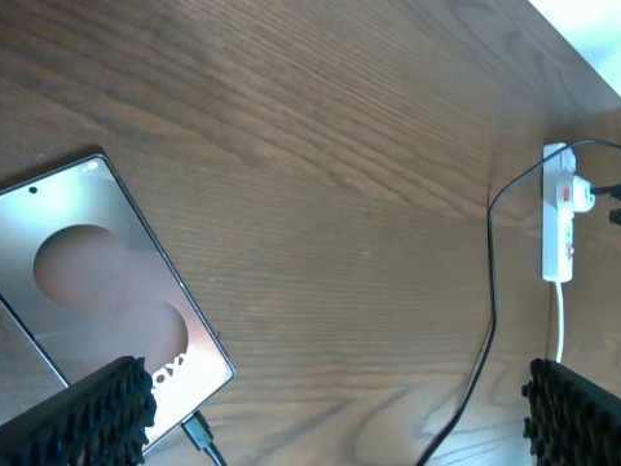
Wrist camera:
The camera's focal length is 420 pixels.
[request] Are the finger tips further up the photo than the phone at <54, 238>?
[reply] no
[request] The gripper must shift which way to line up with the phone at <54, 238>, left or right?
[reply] left
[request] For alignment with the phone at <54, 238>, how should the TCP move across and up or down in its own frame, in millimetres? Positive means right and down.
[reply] [-154, 26]
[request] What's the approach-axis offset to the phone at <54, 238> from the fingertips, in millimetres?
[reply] 123
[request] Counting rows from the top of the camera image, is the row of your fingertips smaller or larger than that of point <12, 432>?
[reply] smaller
